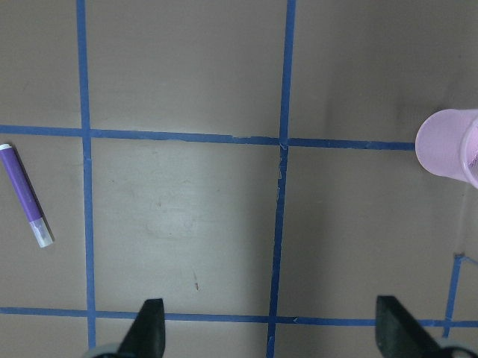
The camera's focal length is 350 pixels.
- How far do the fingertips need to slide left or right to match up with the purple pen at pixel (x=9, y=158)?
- 11.5 inches left, approximately.
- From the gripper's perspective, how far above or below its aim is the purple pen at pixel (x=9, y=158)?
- Estimate: 2.1 inches up.
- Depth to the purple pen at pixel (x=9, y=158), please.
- Estimated at 16.3 inches.
